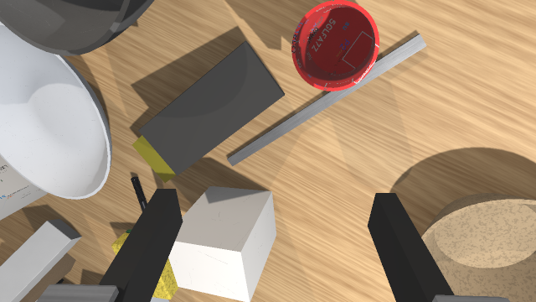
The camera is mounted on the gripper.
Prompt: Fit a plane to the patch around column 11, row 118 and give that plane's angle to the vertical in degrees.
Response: 54

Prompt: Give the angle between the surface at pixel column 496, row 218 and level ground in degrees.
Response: 0

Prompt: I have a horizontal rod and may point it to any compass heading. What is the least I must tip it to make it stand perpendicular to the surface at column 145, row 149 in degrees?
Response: 90

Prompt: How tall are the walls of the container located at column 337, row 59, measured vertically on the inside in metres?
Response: 0.046

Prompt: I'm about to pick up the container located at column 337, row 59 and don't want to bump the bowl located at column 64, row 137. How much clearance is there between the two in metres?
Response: 0.181

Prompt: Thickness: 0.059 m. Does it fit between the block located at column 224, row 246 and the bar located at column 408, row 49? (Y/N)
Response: N

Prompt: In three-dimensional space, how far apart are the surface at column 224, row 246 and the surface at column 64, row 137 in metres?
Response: 0.245

